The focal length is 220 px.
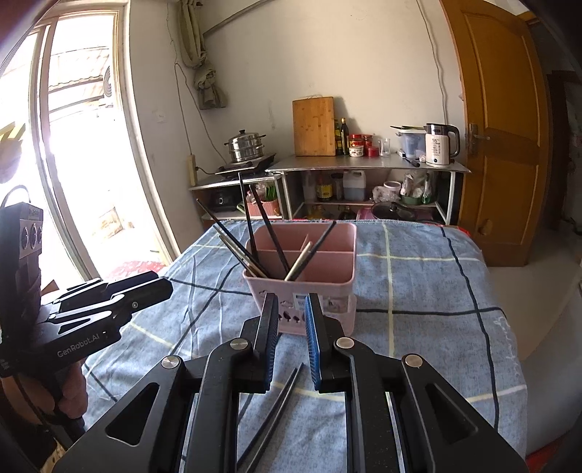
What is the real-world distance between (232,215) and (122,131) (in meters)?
1.049

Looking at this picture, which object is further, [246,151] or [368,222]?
[246,151]

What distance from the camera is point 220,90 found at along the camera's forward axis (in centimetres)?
152.1

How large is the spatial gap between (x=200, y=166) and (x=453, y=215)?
6.091ft

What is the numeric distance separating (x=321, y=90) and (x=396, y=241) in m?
1.394

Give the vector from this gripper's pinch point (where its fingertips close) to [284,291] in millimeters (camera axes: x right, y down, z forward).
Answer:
(-7, 26, 159)

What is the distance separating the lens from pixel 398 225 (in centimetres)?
54.5

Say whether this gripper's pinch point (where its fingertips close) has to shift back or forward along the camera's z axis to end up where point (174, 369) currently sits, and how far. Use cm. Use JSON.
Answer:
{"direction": "back", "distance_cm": 6.8}

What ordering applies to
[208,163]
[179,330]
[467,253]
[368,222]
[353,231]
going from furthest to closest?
[208,163]
[368,222]
[467,253]
[179,330]
[353,231]

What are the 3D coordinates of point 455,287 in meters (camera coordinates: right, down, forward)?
(0.304, 0.080, 0.324)

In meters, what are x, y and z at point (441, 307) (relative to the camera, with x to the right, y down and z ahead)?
(0.254, 0.106, 0.301)

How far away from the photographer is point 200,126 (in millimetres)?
1526

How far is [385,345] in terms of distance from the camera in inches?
10.78

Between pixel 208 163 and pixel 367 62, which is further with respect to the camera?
pixel 208 163

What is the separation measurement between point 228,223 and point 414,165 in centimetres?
98.6

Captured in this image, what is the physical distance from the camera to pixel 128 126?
1.027 metres

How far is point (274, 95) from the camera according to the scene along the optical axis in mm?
1454

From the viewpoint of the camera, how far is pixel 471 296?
0.295 metres

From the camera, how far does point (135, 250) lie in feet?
7.913

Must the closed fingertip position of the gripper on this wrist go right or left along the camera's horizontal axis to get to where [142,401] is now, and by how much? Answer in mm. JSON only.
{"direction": "left", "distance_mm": 48}

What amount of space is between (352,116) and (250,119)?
810 millimetres

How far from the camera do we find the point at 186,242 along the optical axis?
1.595 meters

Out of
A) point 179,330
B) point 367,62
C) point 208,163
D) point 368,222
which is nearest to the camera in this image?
point 179,330

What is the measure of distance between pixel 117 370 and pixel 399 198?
5.388ft

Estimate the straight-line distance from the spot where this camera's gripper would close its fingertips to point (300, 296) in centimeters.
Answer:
15.9

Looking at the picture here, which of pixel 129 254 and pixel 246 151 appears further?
pixel 129 254

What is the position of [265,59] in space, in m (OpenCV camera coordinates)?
(-0.185, -1.443, 1.296)
